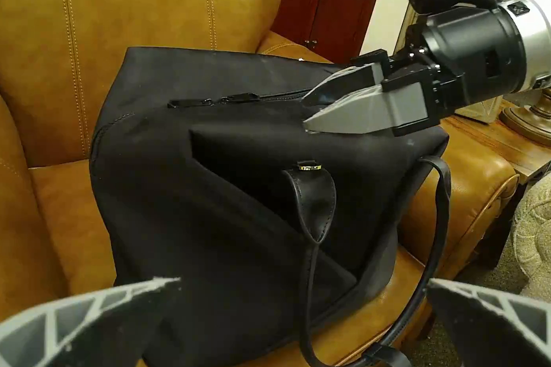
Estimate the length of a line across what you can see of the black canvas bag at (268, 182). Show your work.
True size ~ 33.7 cm
Edges: (265, 353), (271, 56)
Apparent size = sqrt((271 - 265)**2 + (353 - 56)**2) = 297 px
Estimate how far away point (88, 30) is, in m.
0.644
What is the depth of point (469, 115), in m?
1.038
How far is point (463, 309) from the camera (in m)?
0.092
